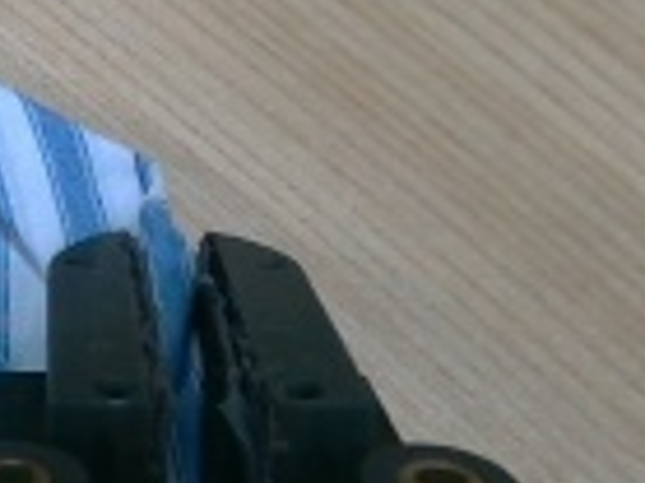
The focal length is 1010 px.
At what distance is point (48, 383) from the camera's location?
0.239 ft

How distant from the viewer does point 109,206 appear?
0.09 metres

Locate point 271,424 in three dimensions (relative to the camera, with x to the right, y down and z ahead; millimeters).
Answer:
(-4, 13, 74)

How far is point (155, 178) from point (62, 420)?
0.098 ft

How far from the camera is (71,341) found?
77 mm

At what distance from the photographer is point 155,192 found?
0.306ft

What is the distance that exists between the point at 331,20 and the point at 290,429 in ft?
0.24

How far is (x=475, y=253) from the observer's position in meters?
0.13

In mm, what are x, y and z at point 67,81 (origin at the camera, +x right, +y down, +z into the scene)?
(-32, -20, 122)

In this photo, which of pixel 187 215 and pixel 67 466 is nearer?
pixel 67 466

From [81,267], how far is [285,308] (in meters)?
0.02

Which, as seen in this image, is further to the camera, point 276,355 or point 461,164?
point 461,164

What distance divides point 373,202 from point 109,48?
0.04 meters

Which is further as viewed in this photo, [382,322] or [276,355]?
[382,322]

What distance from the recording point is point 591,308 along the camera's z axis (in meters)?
0.13

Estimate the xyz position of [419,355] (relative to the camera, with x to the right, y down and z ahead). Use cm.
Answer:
(1.0, 1.3, 12.1)

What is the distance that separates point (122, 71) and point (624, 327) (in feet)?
0.22

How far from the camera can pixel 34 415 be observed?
7.6 cm

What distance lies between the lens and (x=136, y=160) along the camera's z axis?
93 millimetres

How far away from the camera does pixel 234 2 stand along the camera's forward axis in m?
0.13

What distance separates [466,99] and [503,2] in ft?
0.05
